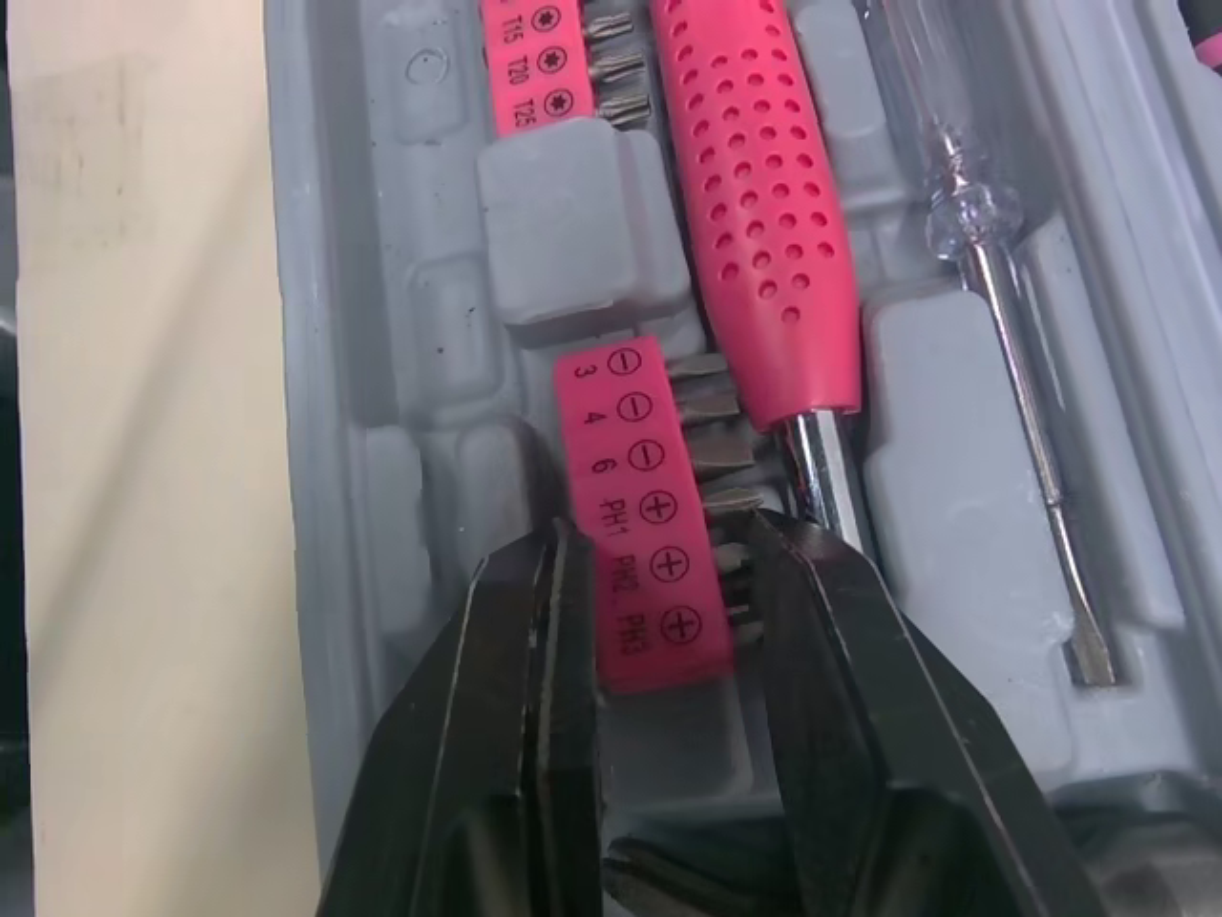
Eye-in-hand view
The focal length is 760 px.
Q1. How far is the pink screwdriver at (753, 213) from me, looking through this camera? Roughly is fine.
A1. 10 cm

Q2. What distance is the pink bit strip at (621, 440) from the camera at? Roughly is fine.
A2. 10 cm

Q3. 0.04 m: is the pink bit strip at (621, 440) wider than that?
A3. no

